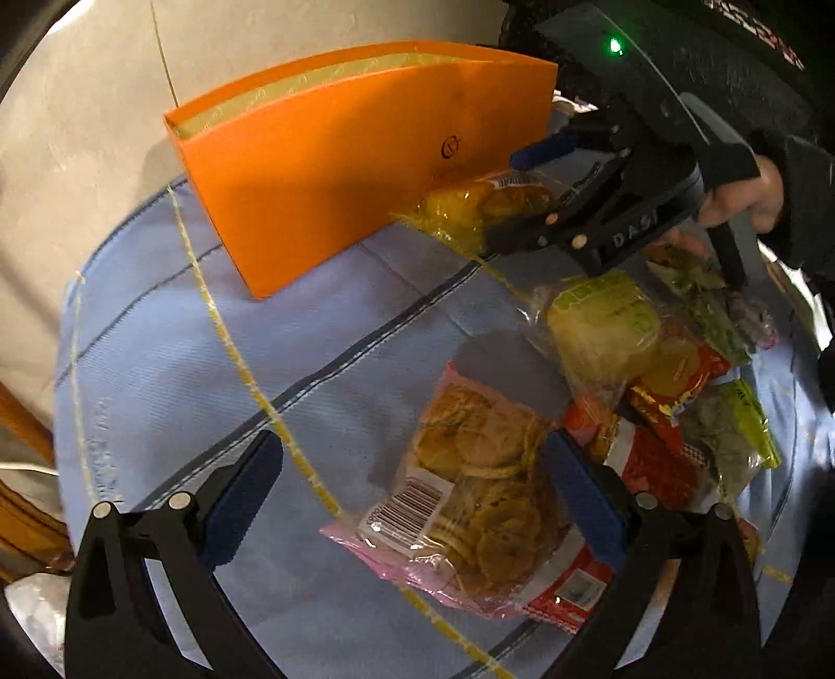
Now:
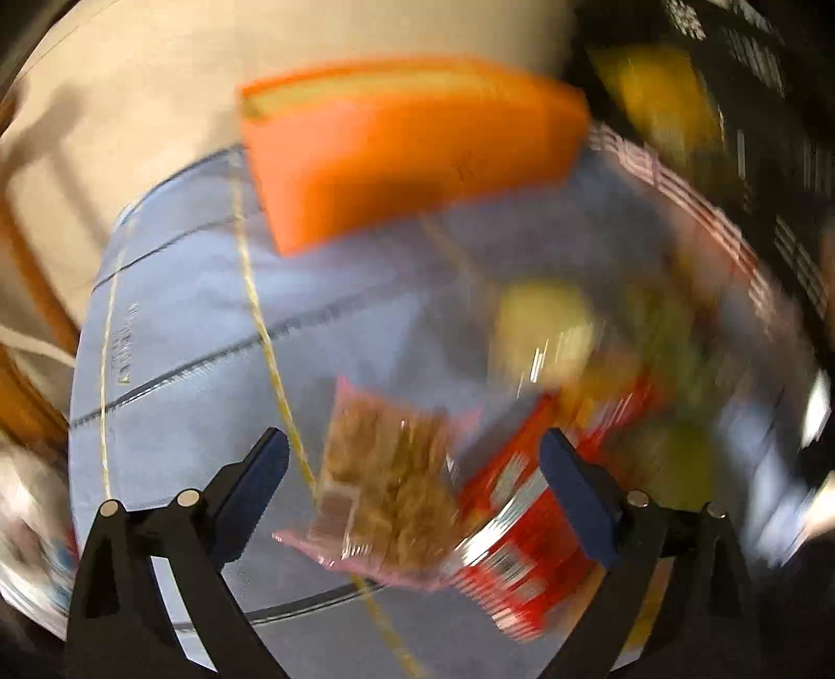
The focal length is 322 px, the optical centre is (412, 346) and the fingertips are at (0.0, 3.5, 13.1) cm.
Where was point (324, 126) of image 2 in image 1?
[268, 131]
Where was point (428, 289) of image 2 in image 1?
[459, 304]
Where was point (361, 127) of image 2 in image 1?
[310, 126]
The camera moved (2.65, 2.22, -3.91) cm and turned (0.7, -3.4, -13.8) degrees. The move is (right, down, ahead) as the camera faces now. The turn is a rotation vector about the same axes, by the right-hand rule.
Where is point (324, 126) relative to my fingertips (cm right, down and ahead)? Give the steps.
In image 1: (268, 131)
Lens distortion: too large to triangulate
Estimated depth: about 16.7 cm
Right of the camera: about -5.7 cm
Down from the camera: about -14.3 cm
Offset = (right, down, depth) - fingertips = (-5.7, -14.3, 16.7) - (0.0, 3.5, 13.1) = (-5.7, -17.8, 3.6) cm
Between the fingers? no
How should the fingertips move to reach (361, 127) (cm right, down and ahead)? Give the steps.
In image 1: (310, 126)
Lens distortion: too large to triangulate
Estimated depth: about 18.0 cm
Right of the camera: about -3.5 cm
Down from the camera: about -14.9 cm
Offset = (right, down, depth) - fingertips = (-3.5, -14.9, 18.0) - (0.0, 3.5, 13.1) = (-3.5, -18.4, 4.9) cm
Between the fingers? no
